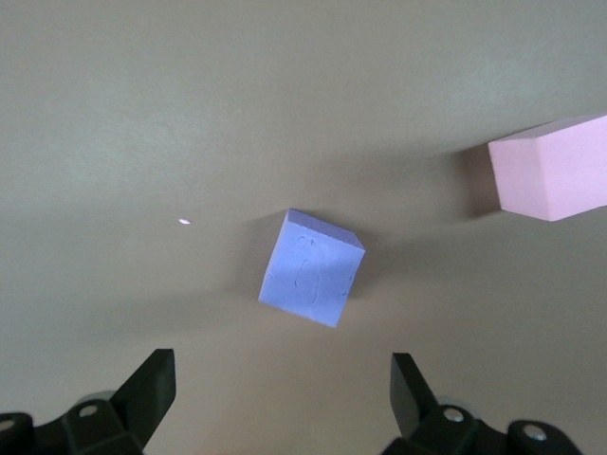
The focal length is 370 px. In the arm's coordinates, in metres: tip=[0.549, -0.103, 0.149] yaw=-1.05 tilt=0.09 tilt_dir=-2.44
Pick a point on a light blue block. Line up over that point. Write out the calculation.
Light blue block: pixel (315, 261)
Where the gripper would land: (289, 297)
Error right in the picture ~ 0.019 m
Error up in the picture ~ 0.026 m
Picture right, in the arm's axes = (cos(yaw), sin(yaw)) = (cos(-1.05), sin(-1.05)) = (0.498, -0.867)
Picture up, in the arm's axes = (-sin(yaw), cos(yaw)) = (0.867, 0.498)
Move = error right * picture right + error up * picture up = 0.019 * (0.498, -0.867) + 0.026 * (0.867, 0.498) = (0.032, -0.004) m
New position = tip + move = (0.549, -0.103) + (0.032, -0.004) = (0.581, -0.107) m
Length of the move = sqrt(0.032**2 + (-0.004)**2) = 0.032 m
Lined up to begin with (within 0.02 m)? 0.032 >= 0.02, so no
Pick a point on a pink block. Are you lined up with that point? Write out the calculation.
Pink block: pixel (548, 166)
Where the gripper would land: (289, 297)
Error right in the picture ~ 0.175 m
Error up in the picture ~ 0.088 m
Picture right, in the arm's axes = (cos(yaw), sin(yaw)) = (cos(-1.05), sin(-1.05)) = (0.498, -0.867)
Picture up, in the arm's axes = (-sin(yaw), cos(yaw)) = (0.867, 0.498)
Move = error right * picture right + error up * picture up = 0.175 * (0.498, -0.867) + 0.088 * (0.867, 0.498) = (0.163, -0.108) m
New position = tip + move = (0.549, -0.103) + (0.163, -0.108) = (0.712, -0.211) m
Length of the move = sqrt(0.163**2 + (-0.108)**2) = 0.196 m
Lined up (within 0.02 m)? 0.196 >= 0.02, so no
